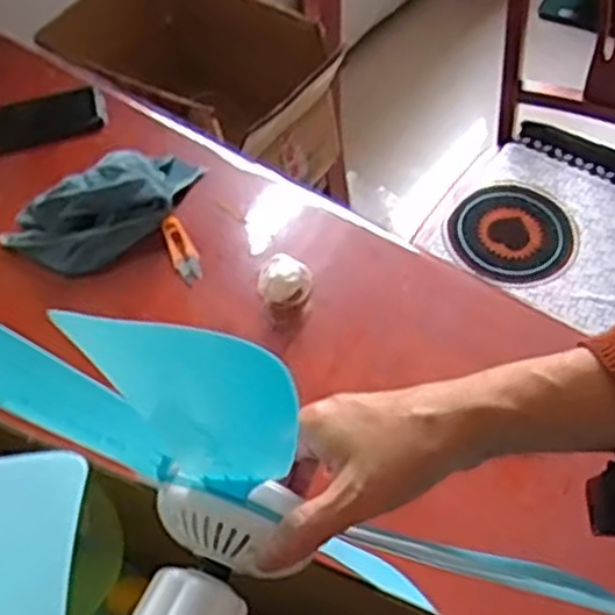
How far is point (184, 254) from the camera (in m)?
0.868
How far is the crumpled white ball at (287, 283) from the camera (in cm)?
83.1
